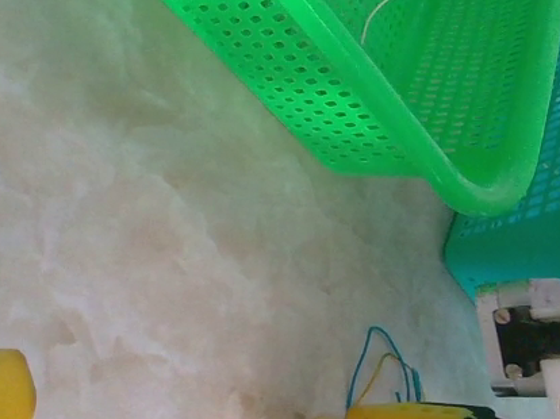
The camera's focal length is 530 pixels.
The spot at (516, 191) appears at a camera distance of 260 mm.
From where the picture was taken, the spot at (46, 277) is about 203 mm away.
Comparing the spot at (544, 246) and the spot at (87, 26), the smaller distance from the camera belongs to the spot at (87, 26).
In this image, the depth of the spot at (337, 96) is roughly 229 mm.
Depth-wise, of the spot at (107, 116) and the spot at (26, 326), the nearer is the spot at (26, 326).
The distance separating the spot at (87, 26) and the spot at (26, 326) is roughly 125 mm.
